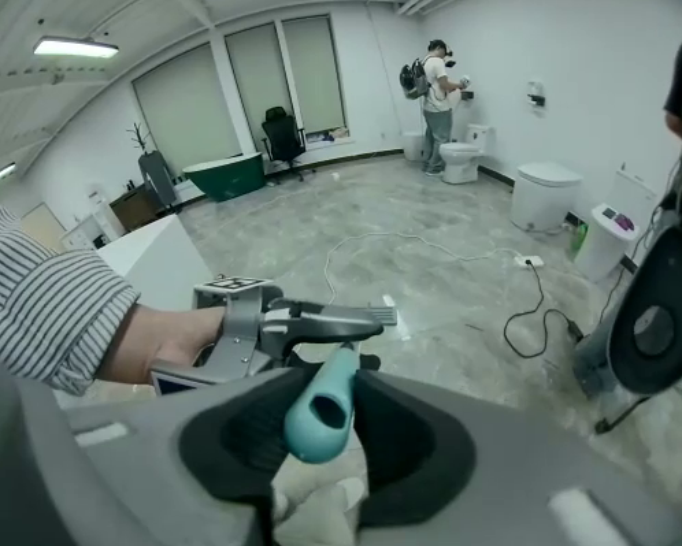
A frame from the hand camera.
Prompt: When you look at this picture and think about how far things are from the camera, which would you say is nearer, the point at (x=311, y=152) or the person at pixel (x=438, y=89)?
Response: person at pixel (x=438, y=89)

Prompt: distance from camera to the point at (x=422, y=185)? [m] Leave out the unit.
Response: 2.290

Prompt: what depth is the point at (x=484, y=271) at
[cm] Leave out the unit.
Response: 118.1

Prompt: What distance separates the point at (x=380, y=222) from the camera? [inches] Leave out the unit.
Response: 69.3

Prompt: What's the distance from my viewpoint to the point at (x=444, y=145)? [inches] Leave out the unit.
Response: 81.3

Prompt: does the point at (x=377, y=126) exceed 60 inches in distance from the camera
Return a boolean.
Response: True

